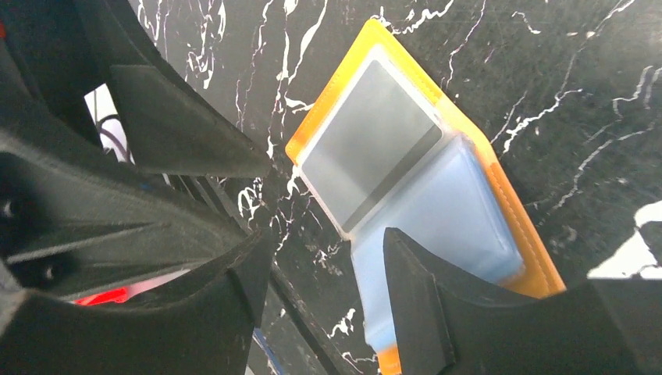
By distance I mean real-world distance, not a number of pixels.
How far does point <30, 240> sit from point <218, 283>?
84 millimetres

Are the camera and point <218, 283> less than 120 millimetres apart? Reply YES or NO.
YES

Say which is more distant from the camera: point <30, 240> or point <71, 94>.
point <71, 94>

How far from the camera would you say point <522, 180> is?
143 millimetres

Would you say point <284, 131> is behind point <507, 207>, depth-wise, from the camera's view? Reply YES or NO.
YES

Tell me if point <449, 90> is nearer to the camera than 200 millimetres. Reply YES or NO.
YES

